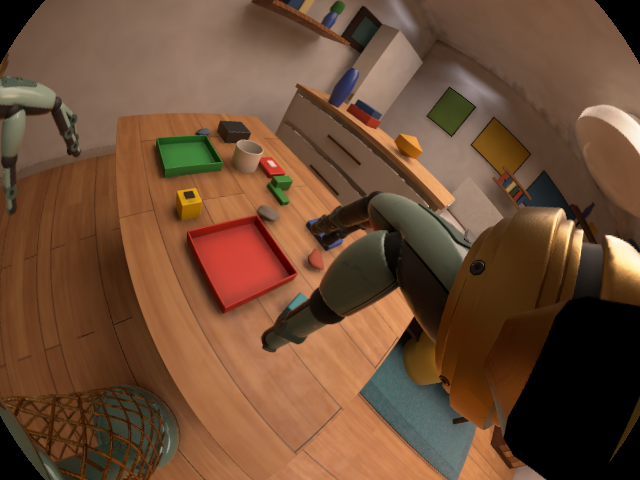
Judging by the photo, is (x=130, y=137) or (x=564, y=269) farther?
(x=130, y=137)

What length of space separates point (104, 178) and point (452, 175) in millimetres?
4543

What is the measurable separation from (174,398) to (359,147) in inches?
71.76

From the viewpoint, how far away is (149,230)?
37.0 centimetres

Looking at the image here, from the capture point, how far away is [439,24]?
72.92 inches

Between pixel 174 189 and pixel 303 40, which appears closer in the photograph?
pixel 174 189

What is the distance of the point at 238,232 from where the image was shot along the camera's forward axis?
19.25 inches

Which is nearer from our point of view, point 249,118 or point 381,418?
point 249,118

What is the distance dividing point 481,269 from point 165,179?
64.3cm

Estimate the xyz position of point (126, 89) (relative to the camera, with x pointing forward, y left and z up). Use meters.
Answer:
(0.984, 1.580, 1.229)

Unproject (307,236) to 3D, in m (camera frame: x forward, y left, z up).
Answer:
(0.606, 0.034, 0.010)

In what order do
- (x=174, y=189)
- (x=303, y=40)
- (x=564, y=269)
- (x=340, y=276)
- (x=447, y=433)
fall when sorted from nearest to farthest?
(x=564, y=269)
(x=340, y=276)
(x=174, y=189)
(x=447, y=433)
(x=303, y=40)

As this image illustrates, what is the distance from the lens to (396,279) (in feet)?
0.259

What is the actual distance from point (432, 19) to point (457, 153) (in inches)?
92.54

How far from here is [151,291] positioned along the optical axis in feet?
1.004

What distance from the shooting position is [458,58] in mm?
2344

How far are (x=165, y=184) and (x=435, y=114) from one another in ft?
13.235

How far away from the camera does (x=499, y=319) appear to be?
2.8cm

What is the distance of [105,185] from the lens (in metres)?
1.104

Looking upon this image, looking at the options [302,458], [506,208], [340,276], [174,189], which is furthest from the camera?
[506,208]

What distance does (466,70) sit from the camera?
2.356 metres

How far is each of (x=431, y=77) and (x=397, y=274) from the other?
14.587ft

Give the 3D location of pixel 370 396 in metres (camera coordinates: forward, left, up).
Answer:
(1.171, -0.333, -1.032)
